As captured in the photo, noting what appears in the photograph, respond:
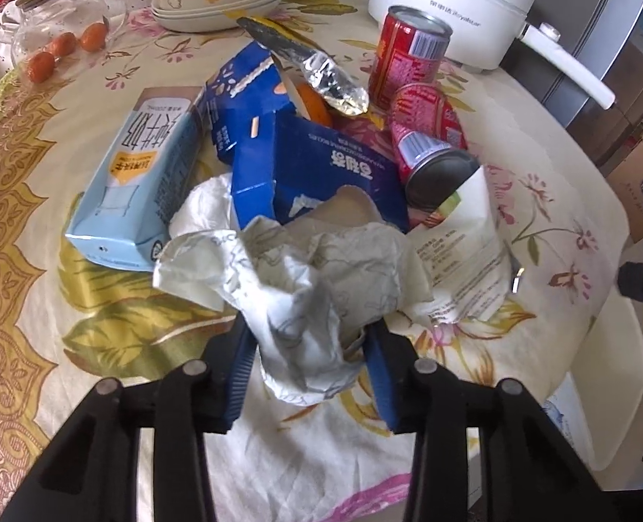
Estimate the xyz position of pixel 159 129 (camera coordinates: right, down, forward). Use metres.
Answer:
(-0.091, -0.073, 0.139)

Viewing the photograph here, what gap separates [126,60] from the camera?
21.4cm

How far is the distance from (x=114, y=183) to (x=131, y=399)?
0.107 m

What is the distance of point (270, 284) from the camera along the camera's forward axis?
0.313 feet

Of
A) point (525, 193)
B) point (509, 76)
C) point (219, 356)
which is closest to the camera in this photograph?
point (219, 356)

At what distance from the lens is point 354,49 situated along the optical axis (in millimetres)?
267

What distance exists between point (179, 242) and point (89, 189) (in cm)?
7.2

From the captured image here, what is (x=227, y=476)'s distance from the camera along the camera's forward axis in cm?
10.8

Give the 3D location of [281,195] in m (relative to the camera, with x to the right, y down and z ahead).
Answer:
(-0.017, -0.027, 0.122)

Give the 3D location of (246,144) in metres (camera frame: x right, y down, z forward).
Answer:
(-0.036, -0.056, 0.134)

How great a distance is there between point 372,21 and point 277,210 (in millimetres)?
381

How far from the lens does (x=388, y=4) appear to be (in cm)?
26.3

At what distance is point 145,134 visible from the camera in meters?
0.137

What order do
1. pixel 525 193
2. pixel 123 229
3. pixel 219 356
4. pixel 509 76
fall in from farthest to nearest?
1. pixel 509 76
2. pixel 525 193
3. pixel 123 229
4. pixel 219 356

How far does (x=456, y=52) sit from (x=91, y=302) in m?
0.426

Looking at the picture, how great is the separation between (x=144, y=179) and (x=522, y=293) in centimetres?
23.2

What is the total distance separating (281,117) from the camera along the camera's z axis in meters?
0.135

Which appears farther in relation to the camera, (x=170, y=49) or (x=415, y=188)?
(x=170, y=49)

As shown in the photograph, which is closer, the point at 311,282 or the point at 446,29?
the point at 311,282

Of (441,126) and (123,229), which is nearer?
(123,229)

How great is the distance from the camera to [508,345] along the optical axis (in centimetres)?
15.0

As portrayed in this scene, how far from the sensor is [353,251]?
11.1 cm

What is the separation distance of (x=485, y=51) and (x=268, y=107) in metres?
0.319
